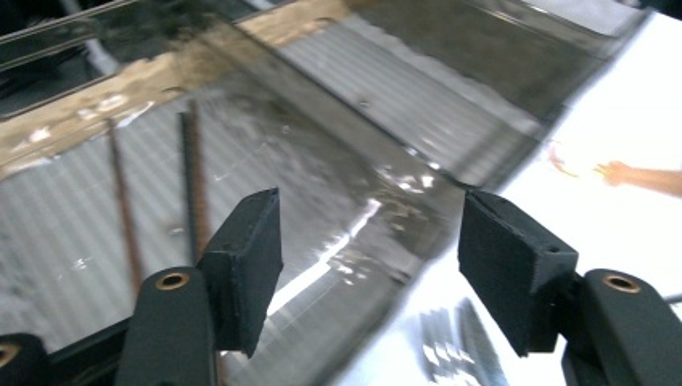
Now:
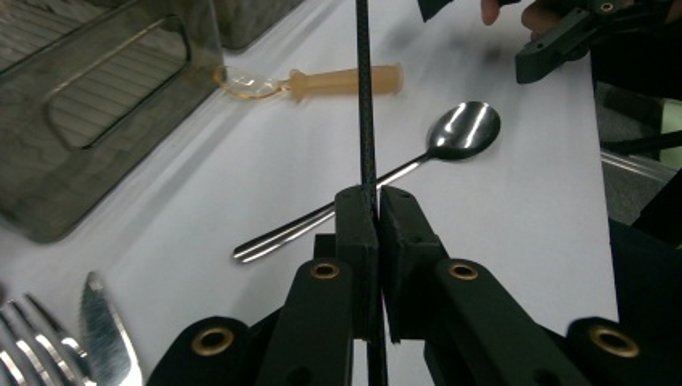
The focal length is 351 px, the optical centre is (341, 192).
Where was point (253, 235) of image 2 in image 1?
hidden
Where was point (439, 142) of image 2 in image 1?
out of view
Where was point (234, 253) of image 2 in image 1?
hidden
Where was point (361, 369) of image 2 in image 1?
out of view
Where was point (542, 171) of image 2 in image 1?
out of view
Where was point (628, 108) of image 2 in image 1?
out of view
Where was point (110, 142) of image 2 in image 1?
hidden
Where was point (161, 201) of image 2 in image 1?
hidden
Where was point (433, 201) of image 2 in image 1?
out of view
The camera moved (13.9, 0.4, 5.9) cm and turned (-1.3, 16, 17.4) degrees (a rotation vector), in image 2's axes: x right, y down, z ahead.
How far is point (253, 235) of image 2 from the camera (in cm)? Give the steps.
In image 1: hidden, so can't triangulate
Depth ≈ 17.9 cm
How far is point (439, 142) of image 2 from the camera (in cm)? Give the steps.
In image 1: out of view, so can't triangulate
Depth ≈ 22.2 cm
